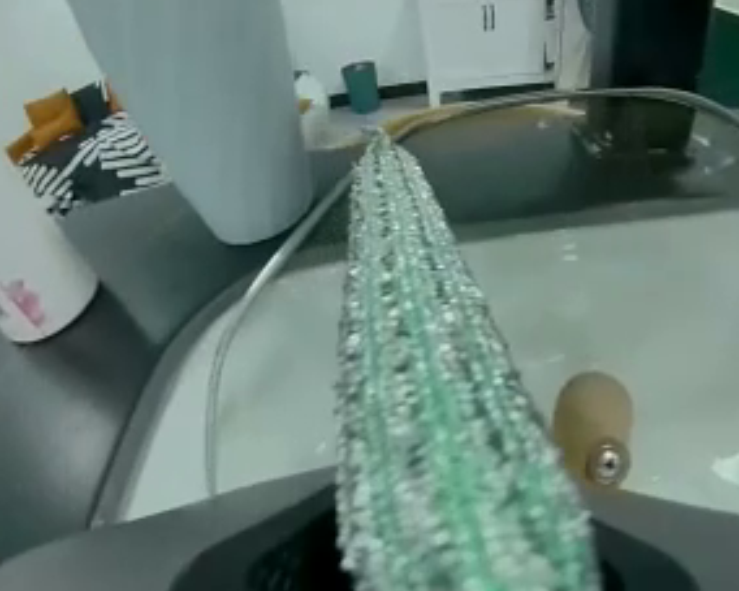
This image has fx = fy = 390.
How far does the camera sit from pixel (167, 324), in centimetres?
approximately 16.2 cm
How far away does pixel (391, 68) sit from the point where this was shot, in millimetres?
approximately 2288 mm
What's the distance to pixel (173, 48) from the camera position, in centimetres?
approximately 10.6 cm
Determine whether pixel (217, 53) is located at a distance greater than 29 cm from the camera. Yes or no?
no
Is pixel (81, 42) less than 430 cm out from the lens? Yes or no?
yes
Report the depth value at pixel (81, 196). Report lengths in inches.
approximately 91.8 in
